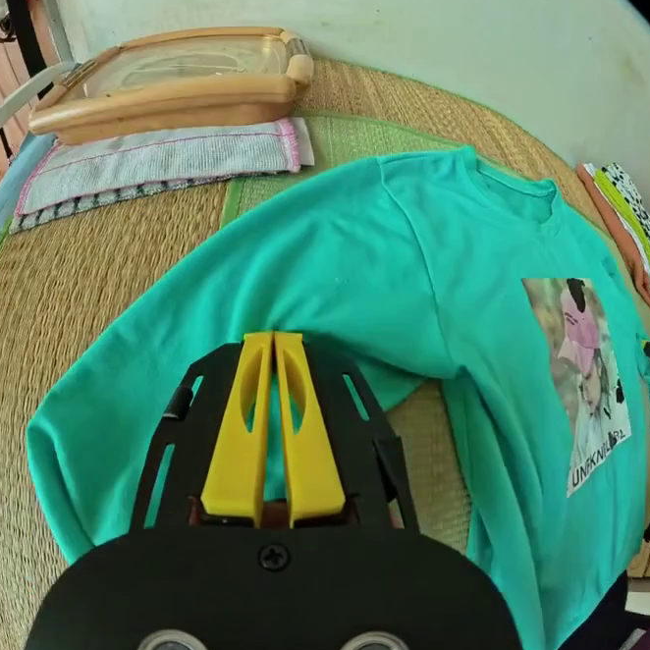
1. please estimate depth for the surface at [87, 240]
roughly 19.1 centimeters
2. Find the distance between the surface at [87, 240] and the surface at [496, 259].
roughly 43.2 centimeters
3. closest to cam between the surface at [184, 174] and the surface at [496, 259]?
the surface at [184, 174]
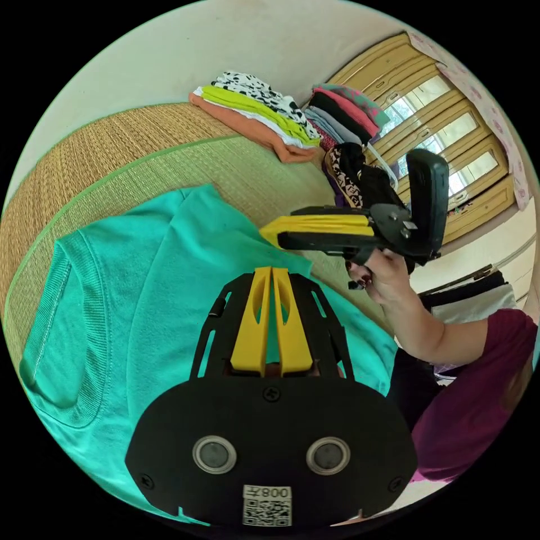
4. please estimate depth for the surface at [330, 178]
roughly 50.6 centimeters
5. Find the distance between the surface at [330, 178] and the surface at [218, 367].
roughly 64.8 centimeters
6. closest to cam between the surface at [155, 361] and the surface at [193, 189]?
the surface at [155, 361]
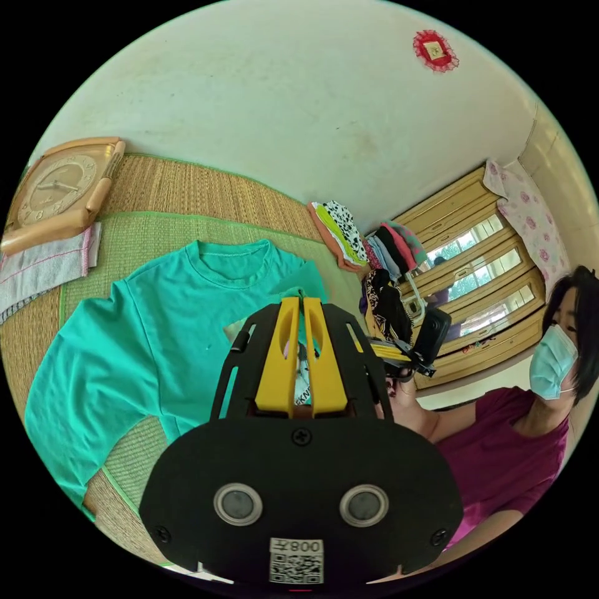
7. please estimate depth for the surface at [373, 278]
roughly 97.6 centimeters
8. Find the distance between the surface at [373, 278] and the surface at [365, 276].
roughly 14.3 centimeters
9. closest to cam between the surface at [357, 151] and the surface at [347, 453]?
the surface at [347, 453]
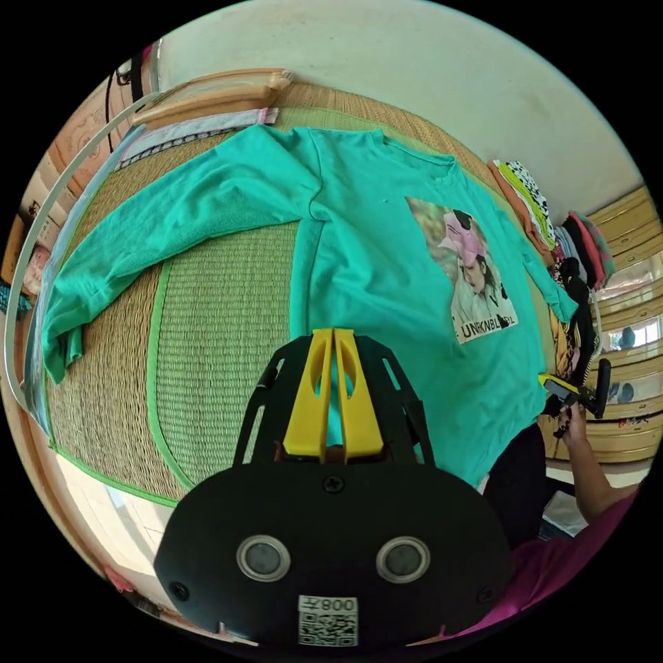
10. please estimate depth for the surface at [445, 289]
roughly 25.8 centimeters
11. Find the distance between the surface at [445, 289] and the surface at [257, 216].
roughly 27.4 centimeters
